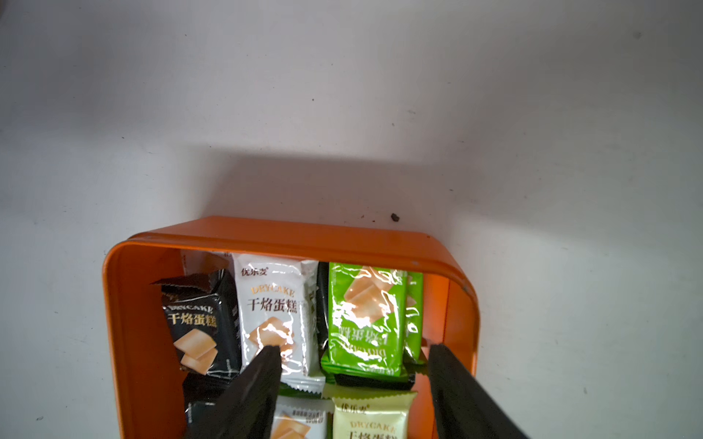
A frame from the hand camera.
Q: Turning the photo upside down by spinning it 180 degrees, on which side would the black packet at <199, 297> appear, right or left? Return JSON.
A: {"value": "right"}
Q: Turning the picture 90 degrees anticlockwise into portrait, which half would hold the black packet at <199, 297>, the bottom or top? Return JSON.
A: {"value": "bottom"}
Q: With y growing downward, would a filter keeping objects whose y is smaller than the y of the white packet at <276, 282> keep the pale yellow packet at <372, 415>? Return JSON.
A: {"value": "no"}
